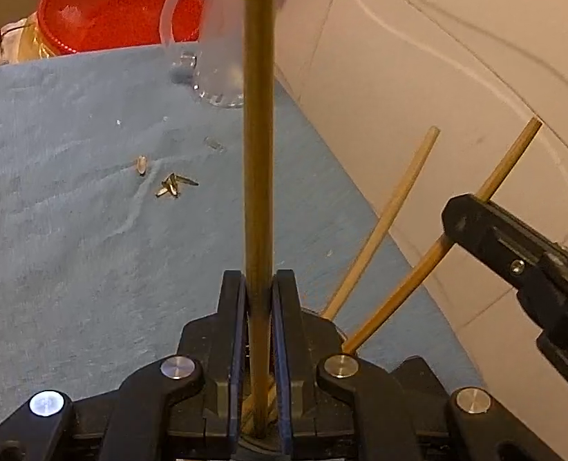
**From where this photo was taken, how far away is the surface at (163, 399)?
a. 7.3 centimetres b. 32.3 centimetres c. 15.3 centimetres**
a

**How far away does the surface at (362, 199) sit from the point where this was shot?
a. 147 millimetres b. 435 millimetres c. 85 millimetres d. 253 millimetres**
b

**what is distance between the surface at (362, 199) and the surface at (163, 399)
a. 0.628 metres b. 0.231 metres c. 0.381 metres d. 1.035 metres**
c

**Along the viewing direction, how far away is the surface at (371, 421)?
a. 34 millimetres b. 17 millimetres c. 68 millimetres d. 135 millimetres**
c

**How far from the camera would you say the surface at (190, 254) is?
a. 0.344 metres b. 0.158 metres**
a

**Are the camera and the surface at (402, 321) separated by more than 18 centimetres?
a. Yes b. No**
a

